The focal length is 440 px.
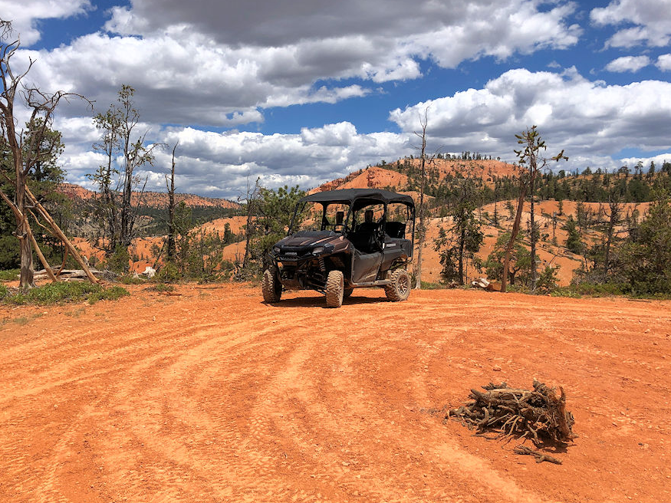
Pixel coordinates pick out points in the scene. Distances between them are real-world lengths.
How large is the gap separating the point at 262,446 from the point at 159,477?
0.94m

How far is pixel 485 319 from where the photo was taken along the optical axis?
969 cm

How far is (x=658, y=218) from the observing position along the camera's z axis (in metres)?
19.9

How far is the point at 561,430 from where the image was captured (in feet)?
13.9

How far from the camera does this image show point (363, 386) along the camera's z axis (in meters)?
5.70

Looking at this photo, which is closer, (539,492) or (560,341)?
(539,492)

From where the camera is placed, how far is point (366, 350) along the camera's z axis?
7.30m

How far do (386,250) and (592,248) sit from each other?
57.4 m

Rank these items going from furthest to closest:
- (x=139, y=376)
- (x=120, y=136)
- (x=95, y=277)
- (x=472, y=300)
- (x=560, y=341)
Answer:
(x=120, y=136), (x=95, y=277), (x=472, y=300), (x=560, y=341), (x=139, y=376)

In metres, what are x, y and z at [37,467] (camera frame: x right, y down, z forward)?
(-2.60, 1.88, 3.76)

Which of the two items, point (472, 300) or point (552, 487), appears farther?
point (472, 300)

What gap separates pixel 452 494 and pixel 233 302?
32.4 ft

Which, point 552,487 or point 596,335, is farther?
point 596,335

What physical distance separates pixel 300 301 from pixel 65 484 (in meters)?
9.31

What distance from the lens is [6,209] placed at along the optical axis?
2863 centimetres

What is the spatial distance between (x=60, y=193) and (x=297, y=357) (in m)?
28.4

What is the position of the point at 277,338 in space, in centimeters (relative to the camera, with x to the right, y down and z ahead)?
(-107, 161, 809)

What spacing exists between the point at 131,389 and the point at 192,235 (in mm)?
18390

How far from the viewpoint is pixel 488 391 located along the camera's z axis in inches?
191

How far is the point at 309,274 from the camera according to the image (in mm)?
11235

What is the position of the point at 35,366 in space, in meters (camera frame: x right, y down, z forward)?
(-4.54, 1.74, 6.52)

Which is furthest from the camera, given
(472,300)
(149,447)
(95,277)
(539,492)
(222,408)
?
(95,277)

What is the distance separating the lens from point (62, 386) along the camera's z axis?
571cm
